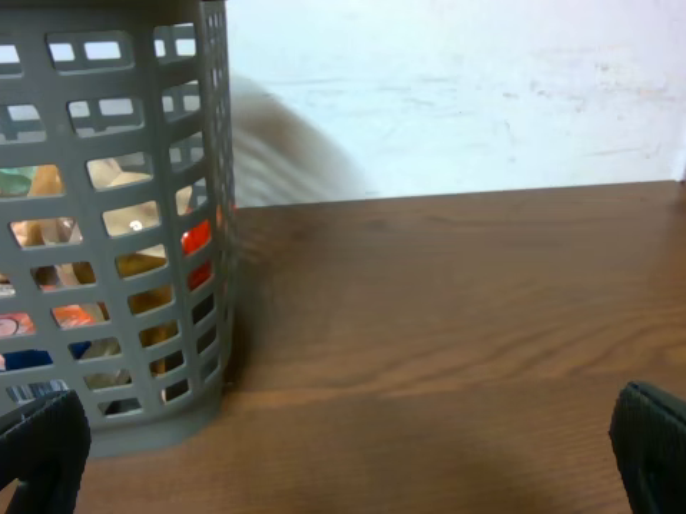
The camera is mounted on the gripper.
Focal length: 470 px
Along the viewing direction, how far away is the spot at x=514, y=179, in mm? No need to be exact. -> 637 millimetres
how much behind the spot at x=59, y=380 is the spot at x=284, y=474
In mm, please. No need to be exact. -> 37 millimetres
Is the spot at x=479, y=468 at less than 150 millimetres from the camera? True or false? -> False
Could you check which is nearer to the camera, the spot at x=371, y=468 or the spot at x=423, y=251? -> The spot at x=371, y=468
So how far away from us is the spot at x=33, y=219 in this picture, in mm? No need to be exact. -> 189 millimetres
